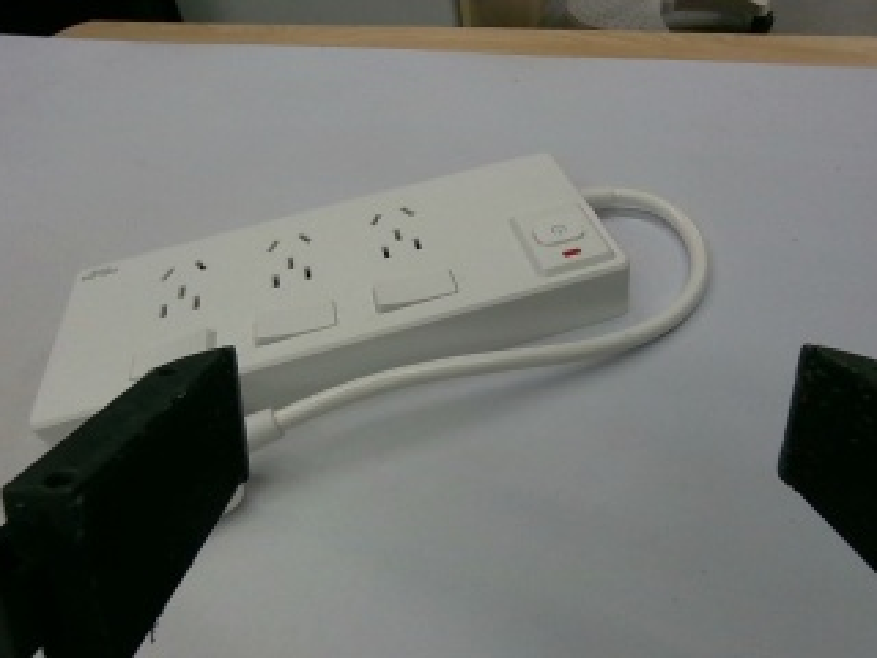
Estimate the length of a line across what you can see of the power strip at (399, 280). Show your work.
Physical span ≈ 20.9 cm
Endpoints: (44, 374), (600, 228)
Span in the image = √((600 − 44)² + (374 − 228)²) = 575 px
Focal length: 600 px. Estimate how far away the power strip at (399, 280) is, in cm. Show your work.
Depth = focal length × physical span / span in the image = 600 × 20.9 / 575 = 21.8 cm
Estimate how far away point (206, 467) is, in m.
0.08
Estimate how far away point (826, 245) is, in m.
0.24
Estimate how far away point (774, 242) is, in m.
0.24
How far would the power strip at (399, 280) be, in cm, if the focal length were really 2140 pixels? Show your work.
Depth = focal length × physical span / span in the image = 2140 × 20.9 / 575 = 77.8 cm
